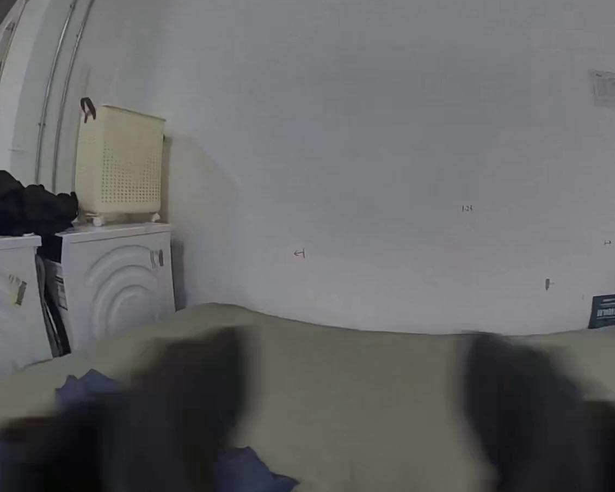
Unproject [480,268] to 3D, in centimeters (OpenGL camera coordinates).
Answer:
(63.0, -10.0, -101.5)

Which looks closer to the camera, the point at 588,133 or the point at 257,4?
the point at 588,133

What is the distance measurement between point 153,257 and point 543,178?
5.261ft

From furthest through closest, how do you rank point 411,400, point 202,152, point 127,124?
point 202,152 > point 127,124 > point 411,400

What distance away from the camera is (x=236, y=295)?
4.622ft

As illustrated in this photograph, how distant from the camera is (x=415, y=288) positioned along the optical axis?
111.0 cm

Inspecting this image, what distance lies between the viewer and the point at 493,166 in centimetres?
95.3

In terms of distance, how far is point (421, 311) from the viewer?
111.0 centimetres

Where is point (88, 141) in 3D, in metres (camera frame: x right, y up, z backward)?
(-0.970, 0.401, -1.088)

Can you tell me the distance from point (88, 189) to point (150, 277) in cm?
46.0

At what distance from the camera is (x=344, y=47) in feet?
3.58

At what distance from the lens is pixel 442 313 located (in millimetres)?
1082

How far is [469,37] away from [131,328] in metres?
1.80

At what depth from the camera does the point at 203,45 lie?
53.12 inches

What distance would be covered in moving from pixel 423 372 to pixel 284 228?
0.77m

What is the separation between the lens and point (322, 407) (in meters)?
0.66

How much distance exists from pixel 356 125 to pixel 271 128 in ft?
1.21

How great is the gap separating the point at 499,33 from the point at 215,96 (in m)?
1.31

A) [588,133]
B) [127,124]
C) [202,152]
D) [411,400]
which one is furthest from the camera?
[202,152]

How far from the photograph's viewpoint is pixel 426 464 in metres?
0.45

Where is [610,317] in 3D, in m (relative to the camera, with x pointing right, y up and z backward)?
(1.187, -0.351, -0.816)

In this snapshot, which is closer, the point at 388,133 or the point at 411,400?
the point at 411,400
